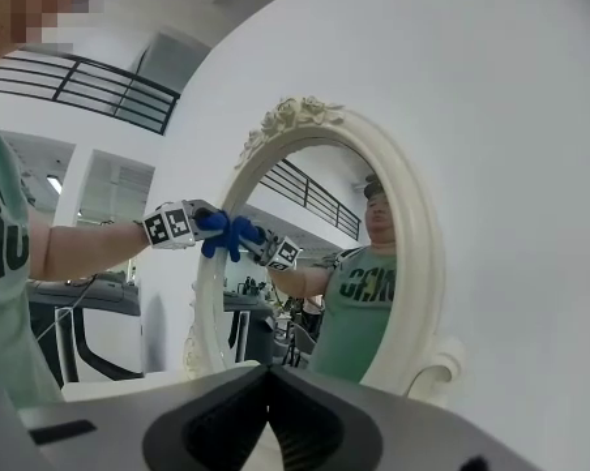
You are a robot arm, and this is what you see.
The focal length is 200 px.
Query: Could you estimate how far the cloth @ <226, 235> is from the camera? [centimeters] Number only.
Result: 50.0
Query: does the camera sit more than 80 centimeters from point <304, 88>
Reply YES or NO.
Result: NO
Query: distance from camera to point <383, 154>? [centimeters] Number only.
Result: 25.3
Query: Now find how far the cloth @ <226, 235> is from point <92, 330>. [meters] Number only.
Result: 0.684
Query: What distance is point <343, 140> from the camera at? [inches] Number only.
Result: 12.4
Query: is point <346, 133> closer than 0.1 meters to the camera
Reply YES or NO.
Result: NO
